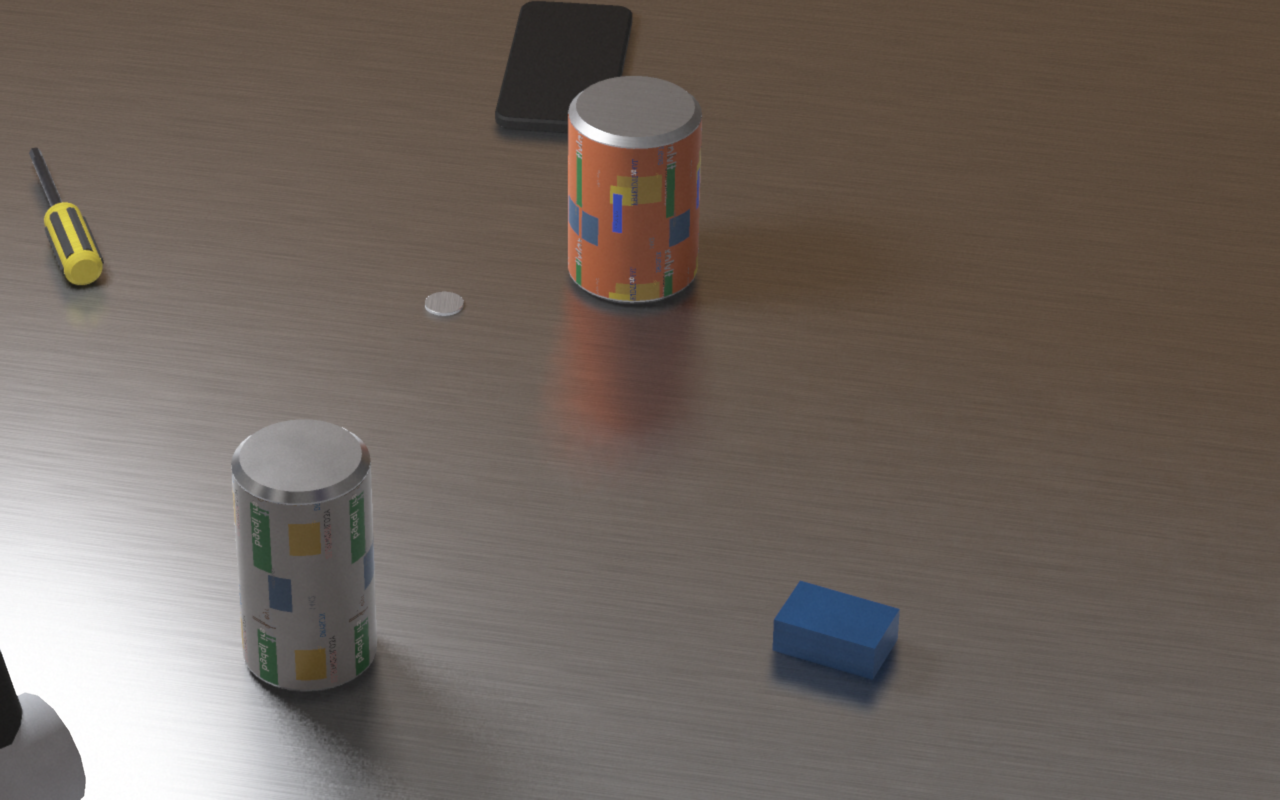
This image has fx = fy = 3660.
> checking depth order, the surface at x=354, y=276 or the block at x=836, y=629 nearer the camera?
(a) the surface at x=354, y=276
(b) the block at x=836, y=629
b
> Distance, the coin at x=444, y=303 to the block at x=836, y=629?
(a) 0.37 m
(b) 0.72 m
a
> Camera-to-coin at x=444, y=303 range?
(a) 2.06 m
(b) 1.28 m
a
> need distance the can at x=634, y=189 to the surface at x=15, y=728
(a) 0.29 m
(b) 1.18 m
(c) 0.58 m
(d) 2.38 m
c
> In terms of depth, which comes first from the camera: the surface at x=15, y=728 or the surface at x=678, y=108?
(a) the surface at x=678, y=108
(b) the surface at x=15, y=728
b
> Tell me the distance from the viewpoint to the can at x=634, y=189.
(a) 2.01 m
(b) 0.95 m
a
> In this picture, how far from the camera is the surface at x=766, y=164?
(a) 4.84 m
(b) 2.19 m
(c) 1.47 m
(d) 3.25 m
b
